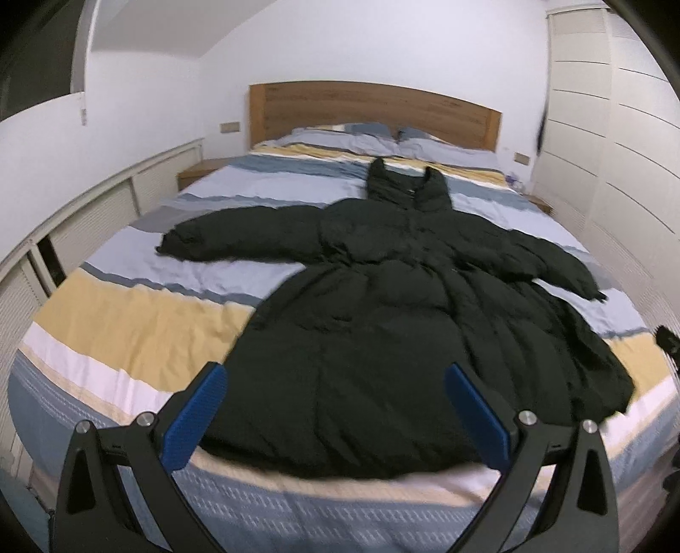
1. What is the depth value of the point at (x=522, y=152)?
1551 millimetres
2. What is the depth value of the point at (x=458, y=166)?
1356 millimetres
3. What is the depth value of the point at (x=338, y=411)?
211 millimetres
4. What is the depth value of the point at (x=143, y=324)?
330 millimetres
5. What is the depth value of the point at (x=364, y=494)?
186 millimetres
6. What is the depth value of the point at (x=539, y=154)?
1509 millimetres
